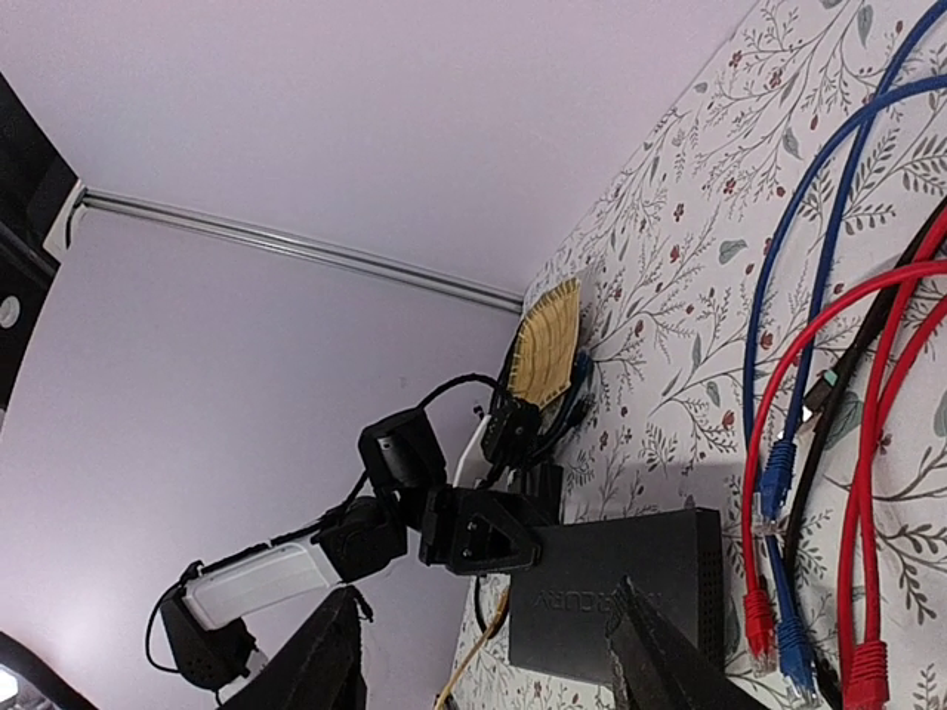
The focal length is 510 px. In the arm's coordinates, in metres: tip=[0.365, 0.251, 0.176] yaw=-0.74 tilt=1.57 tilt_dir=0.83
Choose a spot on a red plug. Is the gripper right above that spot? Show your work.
Red plug: pixel (761, 629)
Going straight down, the gripper lands at: (925, 616)
Offset right in the picture ≈ -0.066 m
Offset up in the picture ≈ 0.050 m (as if seen from straight overhead; perspective puts the point's pixel below the landing spot)
Picture right, in the arm's axes = (cos(yaw), sin(yaw)) = (cos(-0.74), sin(-0.74)) = (0.738, -0.674)
Picture up, in the arm's axes = (-sin(yaw), cos(yaw)) = (0.674, 0.738)
Move = offset right × picture right + offset up × picture up = -0.066 × (0.738, -0.674) + 0.050 × (0.674, 0.738) = (-0.015, 0.081) m
Goal = tip + move = (0.365, 0.251) + (-0.015, 0.081) = (0.350, 0.332) m
Length of the move = √((-0.015)² + 0.081²) = 0.082 m
Lined up (within 0.02 m)? 0.082 ≥ 0.02, so no
